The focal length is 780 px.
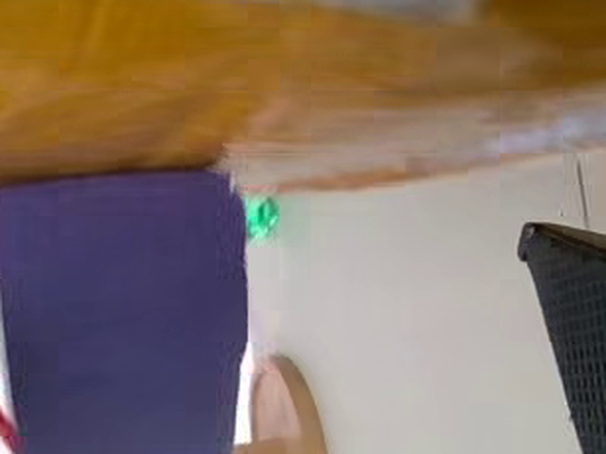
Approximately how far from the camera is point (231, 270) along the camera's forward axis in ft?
0.311

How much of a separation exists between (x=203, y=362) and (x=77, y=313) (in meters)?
0.017

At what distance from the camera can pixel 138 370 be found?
0.303 ft

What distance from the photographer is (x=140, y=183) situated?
8.9 centimetres

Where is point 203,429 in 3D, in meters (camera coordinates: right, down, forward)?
(-0.013, 0.026, 0.100)

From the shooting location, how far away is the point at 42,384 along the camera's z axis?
0.088 meters

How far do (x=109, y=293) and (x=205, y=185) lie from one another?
0.017m

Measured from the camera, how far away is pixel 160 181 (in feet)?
0.296

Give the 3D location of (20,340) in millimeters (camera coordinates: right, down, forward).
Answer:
(-32, 13, 85)

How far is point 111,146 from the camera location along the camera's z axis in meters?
0.078

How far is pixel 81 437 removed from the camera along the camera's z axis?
92mm

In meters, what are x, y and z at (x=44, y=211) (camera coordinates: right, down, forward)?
(-0.029, -0.002, 0.083)

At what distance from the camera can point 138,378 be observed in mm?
93

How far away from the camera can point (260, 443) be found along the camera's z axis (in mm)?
528
